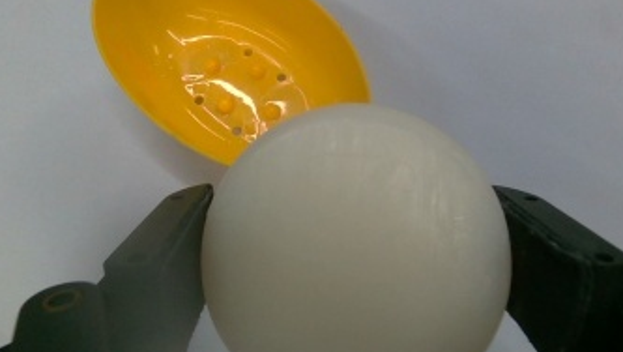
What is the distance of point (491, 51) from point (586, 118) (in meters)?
0.056

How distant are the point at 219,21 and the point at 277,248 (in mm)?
140

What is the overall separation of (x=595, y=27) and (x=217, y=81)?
7.44 inches

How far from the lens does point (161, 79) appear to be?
0.173 m

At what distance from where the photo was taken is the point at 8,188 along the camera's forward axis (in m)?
0.209

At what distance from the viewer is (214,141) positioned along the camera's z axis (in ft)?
0.542

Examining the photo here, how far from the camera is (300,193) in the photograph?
75 millimetres

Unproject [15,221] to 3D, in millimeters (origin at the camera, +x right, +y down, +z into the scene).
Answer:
(-149, 23, 204)

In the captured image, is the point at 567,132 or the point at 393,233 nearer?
the point at 393,233

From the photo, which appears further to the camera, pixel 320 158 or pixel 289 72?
pixel 289 72

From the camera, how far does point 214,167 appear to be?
0.671ft

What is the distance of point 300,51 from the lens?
0.592ft

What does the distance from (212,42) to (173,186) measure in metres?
0.072

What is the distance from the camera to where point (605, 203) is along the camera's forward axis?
0.604 feet

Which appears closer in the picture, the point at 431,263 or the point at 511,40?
the point at 431,263

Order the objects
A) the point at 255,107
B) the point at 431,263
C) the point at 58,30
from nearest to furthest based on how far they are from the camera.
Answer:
the point at 431,263, the point at 255,107, the point at 58,30

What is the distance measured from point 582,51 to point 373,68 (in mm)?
104

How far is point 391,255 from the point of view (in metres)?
0.073

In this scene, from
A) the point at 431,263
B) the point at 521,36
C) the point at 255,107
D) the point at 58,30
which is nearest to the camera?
the point at 431,263

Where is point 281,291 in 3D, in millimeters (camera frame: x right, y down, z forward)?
(-6, 22, 76)

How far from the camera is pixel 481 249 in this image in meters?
0.076

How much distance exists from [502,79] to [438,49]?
0.035 metres

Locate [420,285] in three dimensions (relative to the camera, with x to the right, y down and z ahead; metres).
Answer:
(0.020, 0.020, 0.073)
